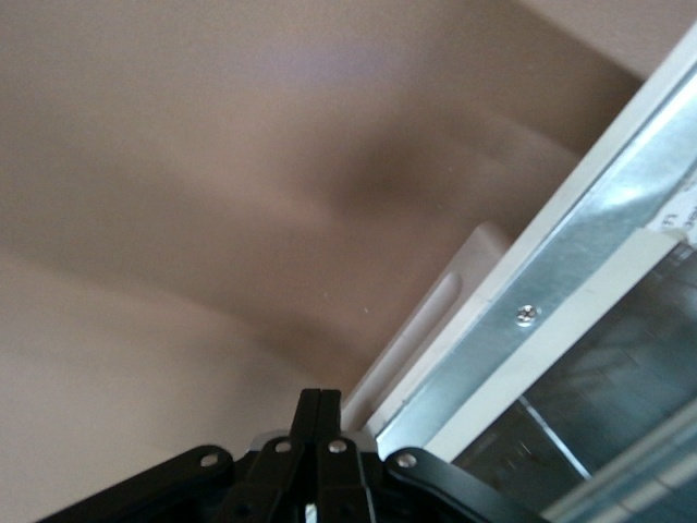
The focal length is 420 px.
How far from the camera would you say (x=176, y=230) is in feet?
0.624

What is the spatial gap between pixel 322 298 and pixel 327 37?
0.372ft

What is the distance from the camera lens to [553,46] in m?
0.153

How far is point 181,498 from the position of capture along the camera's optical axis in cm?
9.2

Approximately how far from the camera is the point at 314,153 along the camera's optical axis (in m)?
0.173

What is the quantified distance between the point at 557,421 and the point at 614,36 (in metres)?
0.172

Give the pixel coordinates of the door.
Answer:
(588,327)

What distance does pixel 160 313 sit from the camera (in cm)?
21.2

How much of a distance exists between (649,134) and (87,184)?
8.01 inches

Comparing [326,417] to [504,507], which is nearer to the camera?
[504,507]

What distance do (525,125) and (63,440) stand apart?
31.4 cm

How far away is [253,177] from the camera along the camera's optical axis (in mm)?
178

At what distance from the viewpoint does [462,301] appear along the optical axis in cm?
16.0

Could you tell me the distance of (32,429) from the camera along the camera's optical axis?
255mm

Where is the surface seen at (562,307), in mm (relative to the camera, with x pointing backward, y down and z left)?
(-125, 14, -63)

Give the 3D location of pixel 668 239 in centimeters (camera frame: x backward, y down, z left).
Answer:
(-11.8, -0.7, -8.9)

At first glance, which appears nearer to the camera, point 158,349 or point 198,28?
point 198,28

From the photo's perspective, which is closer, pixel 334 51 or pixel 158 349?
pixel 334 51
